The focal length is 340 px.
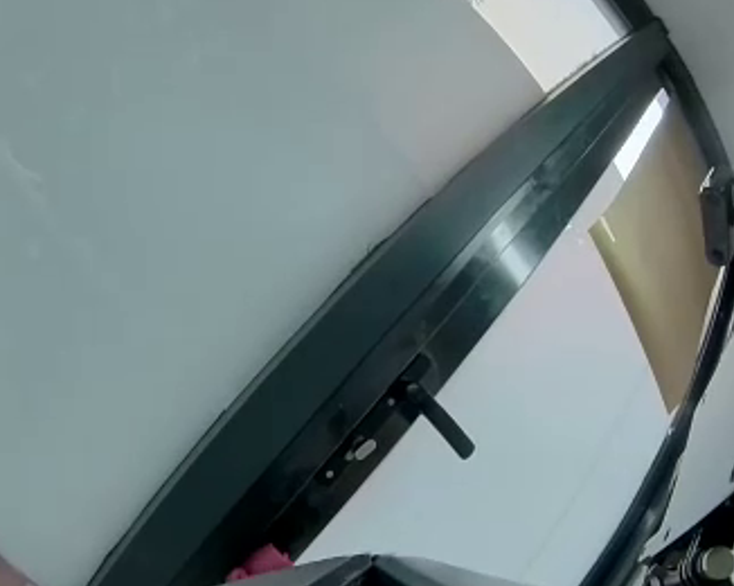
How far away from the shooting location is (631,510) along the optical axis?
23.64 inches

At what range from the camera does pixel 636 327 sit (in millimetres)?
659

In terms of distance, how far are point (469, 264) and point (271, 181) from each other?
261mm

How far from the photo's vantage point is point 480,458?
47.7 centimetres

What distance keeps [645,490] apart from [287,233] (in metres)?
1.01

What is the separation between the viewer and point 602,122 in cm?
56.6

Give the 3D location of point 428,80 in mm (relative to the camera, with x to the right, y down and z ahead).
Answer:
(93, -343, 519)

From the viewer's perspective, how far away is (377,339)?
0.35m

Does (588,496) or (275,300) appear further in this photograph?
(588,496)

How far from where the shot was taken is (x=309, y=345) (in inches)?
12.81

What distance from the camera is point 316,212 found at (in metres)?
0.42

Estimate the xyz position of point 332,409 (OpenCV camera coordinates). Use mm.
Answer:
(-37, 118, 333)

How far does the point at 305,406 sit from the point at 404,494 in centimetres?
23.3

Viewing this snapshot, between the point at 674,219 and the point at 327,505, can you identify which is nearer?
the point at 327,505

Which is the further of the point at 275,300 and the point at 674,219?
the point at 674,219

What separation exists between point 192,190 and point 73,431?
310mm

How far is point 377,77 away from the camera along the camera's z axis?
49.5cm

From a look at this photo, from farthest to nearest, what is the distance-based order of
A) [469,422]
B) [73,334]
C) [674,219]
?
[674,219] → [469,422] → [73,334]

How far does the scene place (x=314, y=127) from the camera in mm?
446

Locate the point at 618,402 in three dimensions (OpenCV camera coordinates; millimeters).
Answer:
(570, 222, 629)

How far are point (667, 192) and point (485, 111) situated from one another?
26.96 inches

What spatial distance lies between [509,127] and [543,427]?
0.53m

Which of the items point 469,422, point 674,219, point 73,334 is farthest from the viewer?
point 674,219
